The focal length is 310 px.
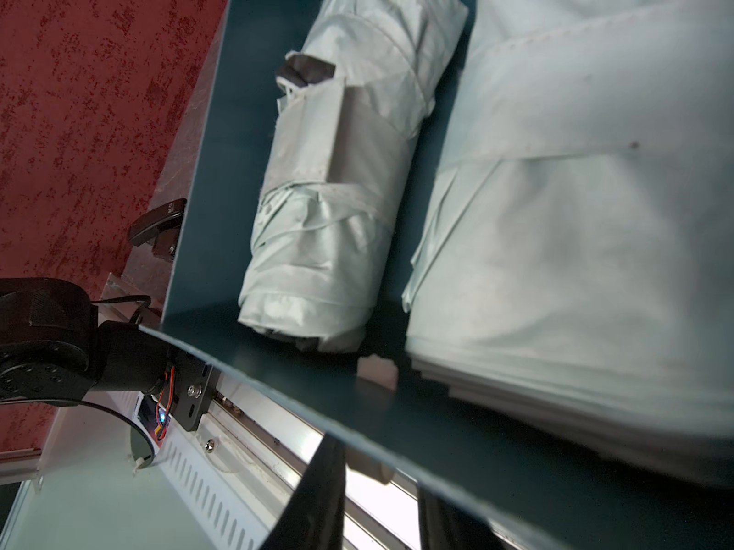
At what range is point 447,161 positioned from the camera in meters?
0.09

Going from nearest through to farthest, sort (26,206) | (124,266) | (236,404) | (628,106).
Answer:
(628,106) < (236,404) < (26,206) < (124,266)

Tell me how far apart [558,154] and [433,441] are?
6.1cm

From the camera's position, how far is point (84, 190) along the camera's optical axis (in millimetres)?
515

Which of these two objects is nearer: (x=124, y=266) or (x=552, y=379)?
(x=552, y=379)

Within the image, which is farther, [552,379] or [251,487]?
[251,487]

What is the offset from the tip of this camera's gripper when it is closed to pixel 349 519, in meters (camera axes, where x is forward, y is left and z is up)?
(0.093, 0.014, -0.089)

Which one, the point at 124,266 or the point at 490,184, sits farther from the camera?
the point at 124,266

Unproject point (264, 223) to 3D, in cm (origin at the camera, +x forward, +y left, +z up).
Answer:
(10.5, 3.4, 1.6)

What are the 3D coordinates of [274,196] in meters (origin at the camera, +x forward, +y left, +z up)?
(0.103, 0.031, 0.025)

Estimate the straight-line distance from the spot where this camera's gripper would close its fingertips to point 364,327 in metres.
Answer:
0.03

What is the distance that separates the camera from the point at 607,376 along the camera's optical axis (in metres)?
0.06

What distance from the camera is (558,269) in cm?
6.1

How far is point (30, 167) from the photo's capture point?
0.47m

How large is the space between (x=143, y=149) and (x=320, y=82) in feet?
2.05

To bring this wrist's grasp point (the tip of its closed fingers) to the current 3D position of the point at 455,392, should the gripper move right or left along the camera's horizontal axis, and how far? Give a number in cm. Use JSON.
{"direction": "right", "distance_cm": 1.8}

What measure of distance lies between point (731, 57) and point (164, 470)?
16.72 inches

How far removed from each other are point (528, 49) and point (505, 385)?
7.2 cm

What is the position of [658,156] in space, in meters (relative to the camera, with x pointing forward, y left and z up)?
(0.055, -0.055, 0.021)

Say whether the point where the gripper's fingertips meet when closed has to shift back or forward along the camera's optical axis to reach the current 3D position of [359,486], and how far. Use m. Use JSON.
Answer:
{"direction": "forward", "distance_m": 0.096}

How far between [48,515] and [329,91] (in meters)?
0.65

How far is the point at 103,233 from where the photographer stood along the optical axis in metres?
0.54

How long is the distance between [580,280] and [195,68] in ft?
2.51

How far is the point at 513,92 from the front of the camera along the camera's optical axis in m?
0.07

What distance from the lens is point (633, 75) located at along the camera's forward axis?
0.194ft

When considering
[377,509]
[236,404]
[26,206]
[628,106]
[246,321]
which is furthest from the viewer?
[26,206]

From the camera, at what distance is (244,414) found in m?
0.27
